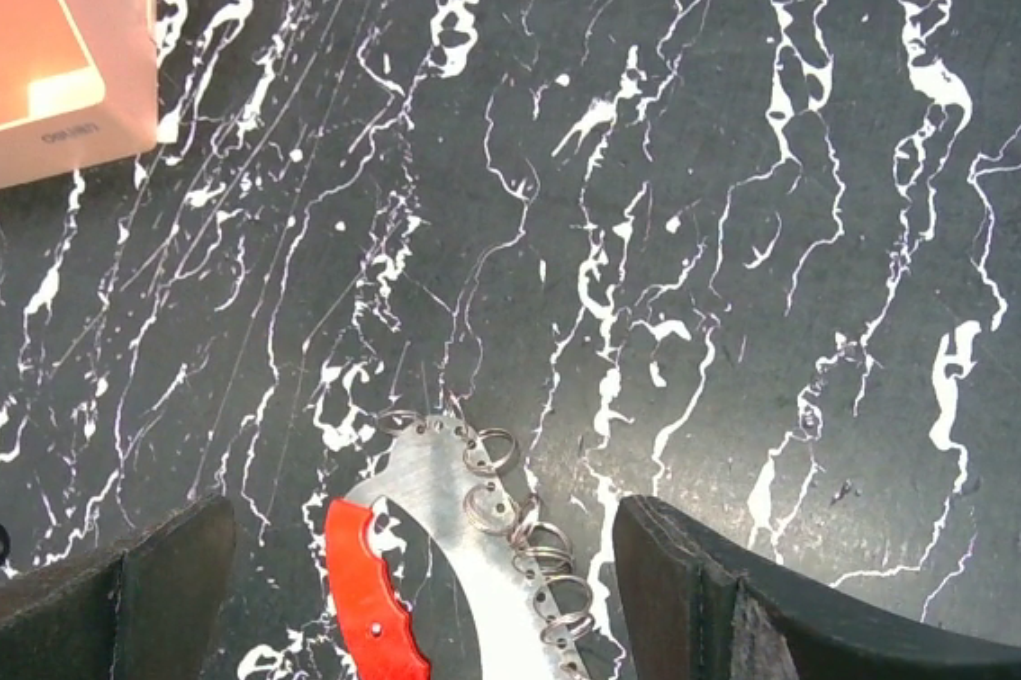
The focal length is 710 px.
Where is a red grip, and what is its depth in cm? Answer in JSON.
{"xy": [373, 619], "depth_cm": 30.1}
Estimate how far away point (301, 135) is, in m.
0.357
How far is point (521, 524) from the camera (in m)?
0.298
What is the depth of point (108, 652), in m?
0.092
